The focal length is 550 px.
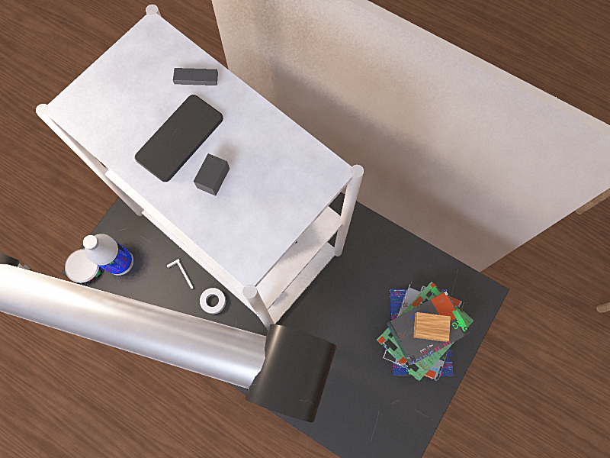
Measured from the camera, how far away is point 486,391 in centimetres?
194.9

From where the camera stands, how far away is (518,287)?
6.727 feet

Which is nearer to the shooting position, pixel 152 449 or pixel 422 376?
pixel 422 376

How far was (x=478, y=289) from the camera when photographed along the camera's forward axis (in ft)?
4.453

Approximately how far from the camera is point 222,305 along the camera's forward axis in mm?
1328

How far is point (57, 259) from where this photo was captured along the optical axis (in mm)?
2082

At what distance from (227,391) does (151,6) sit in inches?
54.78

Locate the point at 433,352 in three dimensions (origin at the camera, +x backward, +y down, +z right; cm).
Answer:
(-121.2, 27.2, 28.3)

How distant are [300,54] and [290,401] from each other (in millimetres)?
893

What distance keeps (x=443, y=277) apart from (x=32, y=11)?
211.9 cm

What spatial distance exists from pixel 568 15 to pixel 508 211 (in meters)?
1.425

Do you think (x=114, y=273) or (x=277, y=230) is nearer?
(x=277, y=230)

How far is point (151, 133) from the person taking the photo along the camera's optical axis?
876 millimetres

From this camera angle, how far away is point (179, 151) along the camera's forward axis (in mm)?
859

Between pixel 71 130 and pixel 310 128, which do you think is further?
pixel 310 128

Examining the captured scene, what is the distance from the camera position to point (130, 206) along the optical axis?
1335 millimetres

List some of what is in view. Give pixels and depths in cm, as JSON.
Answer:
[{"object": "phone", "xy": [178, 138], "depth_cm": 86.5}, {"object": "hex key", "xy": [183, 272], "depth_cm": 136.2}, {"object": "can", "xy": [81, 268], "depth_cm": 133.8}]

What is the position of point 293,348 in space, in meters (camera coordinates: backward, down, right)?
(-0.729, 0.158, -0.015)
